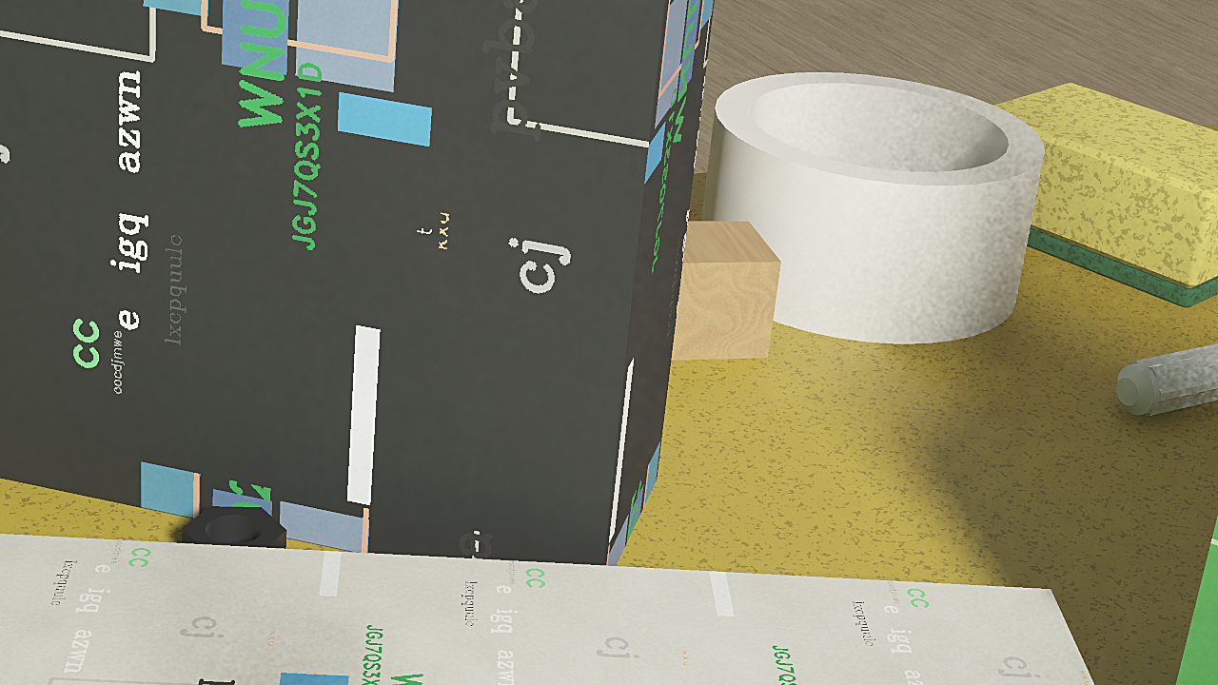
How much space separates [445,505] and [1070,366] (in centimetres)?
21.8

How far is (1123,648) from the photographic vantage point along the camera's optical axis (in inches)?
18.49

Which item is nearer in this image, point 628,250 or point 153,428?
point 628,250

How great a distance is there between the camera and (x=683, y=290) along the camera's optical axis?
1.879 feet

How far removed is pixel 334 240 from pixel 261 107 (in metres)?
0.031

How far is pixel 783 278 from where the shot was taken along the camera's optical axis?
23.83 inches

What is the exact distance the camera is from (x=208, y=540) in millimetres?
454

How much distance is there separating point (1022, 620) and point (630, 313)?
0.342ft

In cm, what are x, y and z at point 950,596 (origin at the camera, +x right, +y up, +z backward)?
(7.2, -5.4, -45.2)

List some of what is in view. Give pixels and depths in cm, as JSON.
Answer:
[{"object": "block", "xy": [725, 293], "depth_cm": 57.6}]

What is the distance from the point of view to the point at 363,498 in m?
0.468

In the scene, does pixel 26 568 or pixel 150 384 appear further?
pixel 150 384

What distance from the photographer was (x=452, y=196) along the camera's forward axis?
434 millimetres

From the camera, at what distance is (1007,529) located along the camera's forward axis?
1.684 ft

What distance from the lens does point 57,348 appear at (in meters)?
0.471

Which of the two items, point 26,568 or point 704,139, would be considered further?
point 704,139

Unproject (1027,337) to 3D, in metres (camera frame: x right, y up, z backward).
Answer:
(0.121, 0.002, -0.618)

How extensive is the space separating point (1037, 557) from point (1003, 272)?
0.435ft
